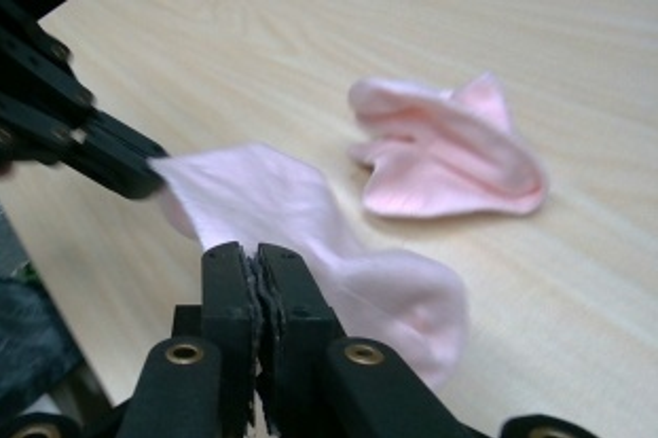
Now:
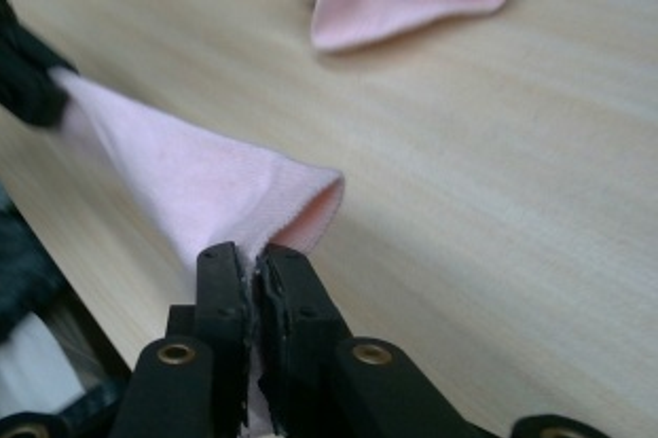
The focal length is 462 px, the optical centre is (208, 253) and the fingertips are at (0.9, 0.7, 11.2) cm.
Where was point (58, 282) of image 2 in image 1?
[73, 362]
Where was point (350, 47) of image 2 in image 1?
[399, 217]
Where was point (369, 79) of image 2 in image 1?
[411, 246]
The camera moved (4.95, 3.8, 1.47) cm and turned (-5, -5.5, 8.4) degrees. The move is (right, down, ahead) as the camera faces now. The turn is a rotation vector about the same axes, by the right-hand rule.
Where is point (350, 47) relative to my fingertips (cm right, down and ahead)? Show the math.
Same point in image 1: (399, 217)
Lens distortion: small
Corrected for the turn = (399, 217) rotated by (5, 5.5, -8.4) degrees = (445, 141)
Disparity in x = 445 - 350 = 95 px
Pixels from centre = 445 - 208 = 237 px
Depth = (focal length × move right - pixels from centre × move ahead) / disparity = (462 × 4.95 - 237 × 1.47) / 95 = (2286.9 - 348.39) / 95 = 1938.51 / 95 = 20.4 cm
Right of the camera = (x - centre x) × depth / focal length = (350 - 208) × 20.4 / 462 = 6.3 cm
Down from the camera = (y - centre y) × depth / focal length = (47 - 253) × 20.4 / 462 = -9.1 cm
Offset = (right, down, depth) - fingertips = (6.3, -9.1, 20.4) - (0.9, 0.7, 11.2) = (5.4, -9.8, 9.2) cm
If I closed now, would that point be between the fingertips? no
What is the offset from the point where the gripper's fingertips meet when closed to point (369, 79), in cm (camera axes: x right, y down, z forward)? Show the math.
Same point in image 1: (411, 246)
Lens distortion: small
Corrected for the turn = (411, 246) rotated by (5, 5.5, -8.4) degrees = (462, 170)
Disparity in x = 462 - 369 = 93 px
Pixels from centre = 462 - 208 = 254 px
Depth = (focal length × move right - pixels from centre × move ahead) / disparity = (462 × 4.95 - 254 × 1.47) / 93 = (2286.9 - 373.38) / 93 = 1913.52 / 93 = 20.6 cm
Right of the camera = (x - centre x) × depth / focal length = (369 - 208) × 20.6 / 462 = 7.2 cm
Down from the camera = (y - centre y) × depth / focal length = (79 - 253) × 20.6 / 462 = -7.8 cm
Offset = (right, down, depth) - fingertips = (7.2, -7.8, 20.6) - (0.9, 0.7, 11.2) = (6.3, -8.5, 9.4) cm
If I closed now, would that point be between the fingertips? no
